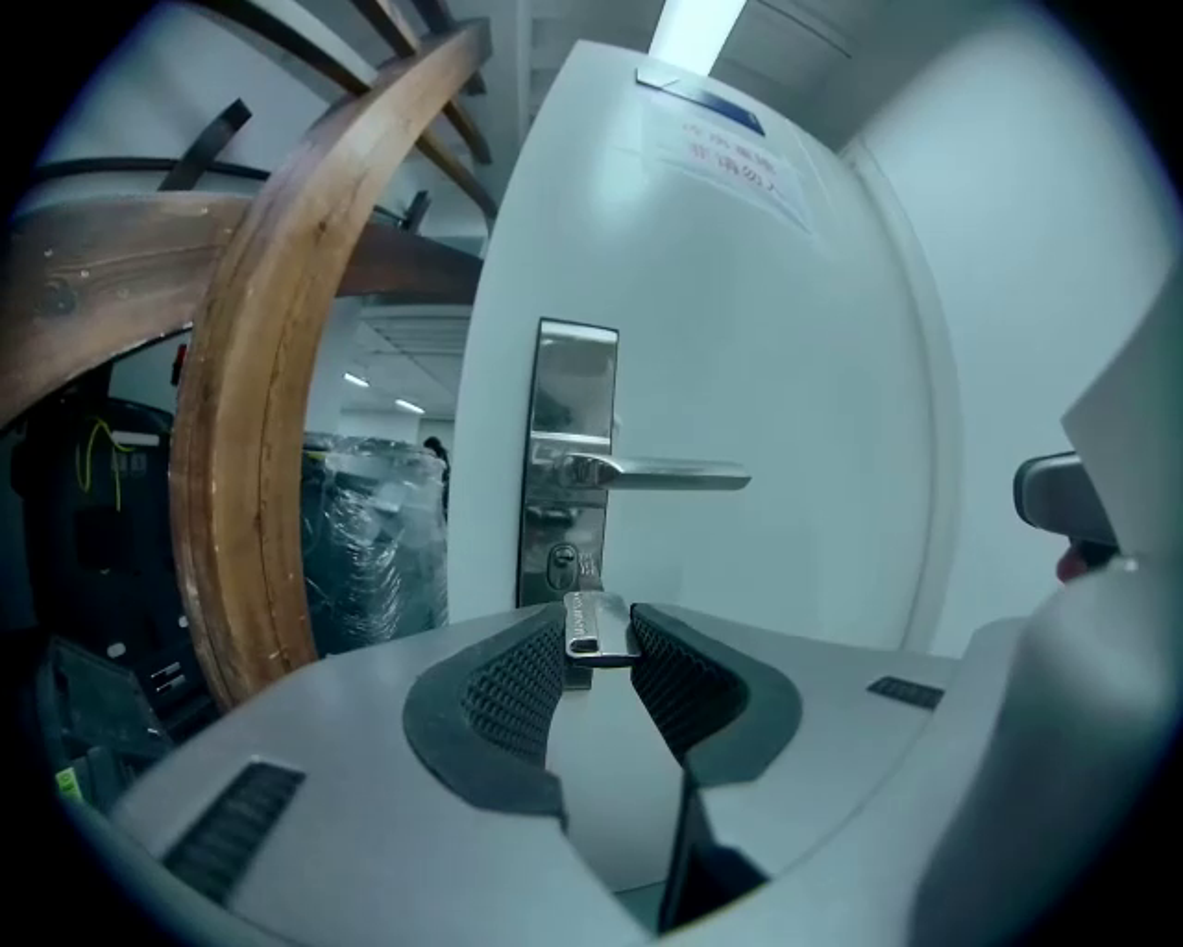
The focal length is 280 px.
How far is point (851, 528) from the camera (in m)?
0.297
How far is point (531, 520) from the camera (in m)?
0.205
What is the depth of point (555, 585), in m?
0.208
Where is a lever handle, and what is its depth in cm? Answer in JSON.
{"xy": [621, 478], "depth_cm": 15.7}
